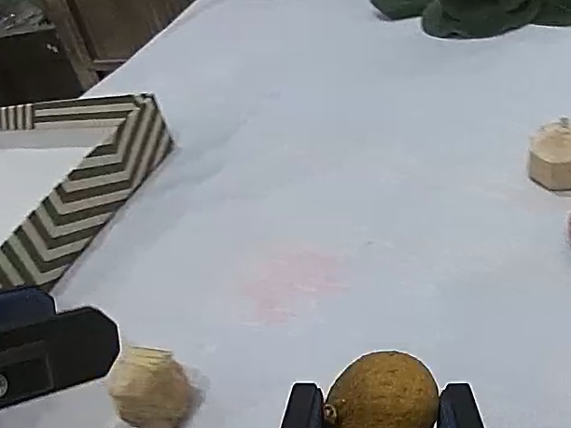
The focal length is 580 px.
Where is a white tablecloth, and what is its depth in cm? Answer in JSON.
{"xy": [365, 193], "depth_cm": 25.6}
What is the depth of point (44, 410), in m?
0.197
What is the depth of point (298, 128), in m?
0.307
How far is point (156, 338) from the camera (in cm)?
21.5
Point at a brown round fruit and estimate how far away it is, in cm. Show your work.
Position in the image: (382, 420)
Opposite edges: (325, 407), (438, 407)
Size in pixels = 438 − 325 = 113 px
True size ≈ 2.3 cm
Distance from the camera = focal length × true size ÷ size in pixels = 580 × 2.3 ÷ 113 = 11.8 cm
